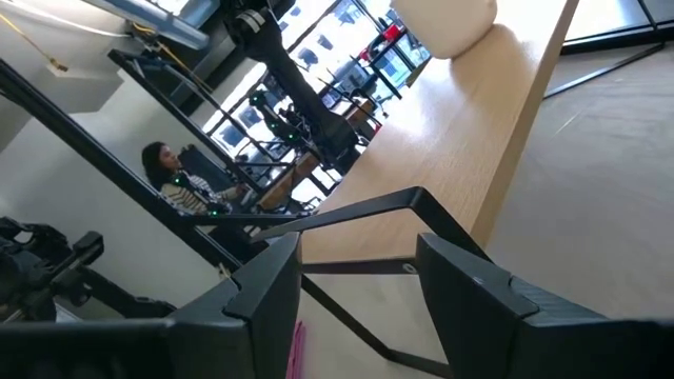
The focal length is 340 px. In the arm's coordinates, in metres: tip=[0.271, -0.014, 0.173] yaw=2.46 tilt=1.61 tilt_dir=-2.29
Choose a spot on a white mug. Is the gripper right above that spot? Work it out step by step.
White mug: at (448, 24)
Going straight down, the gripper lands: below the picture
Gap right in the picture ≈ 0.146 m
Gap up in the picture ≈ 0.277 m
Picture right, in the arm's axes = (cos(yaw), sin(yaw)) = (cos(2.46), sin(2.46)) = (-0.777, 0.630)
Picture up, in the arm's axes = (-sin(yaw), cos(yaw)) = (-0.630, -0.777)
Move = gap right × picture right + gap up × picture up = 0.146 × (-0.777, 0.630) + 0.277 × (-0.630, -0.777) = (-0.288, -0.123) m
New position = tip + move = (0.271, -0.014) + (-0.288, -0.123) = (-0.017, -0.137) m
Distance to move = √((-0.288)² + (-0.123)²) = 0.313 m
Lined up (within 0.02 m)? 0.313 ≥ 0.02, so no
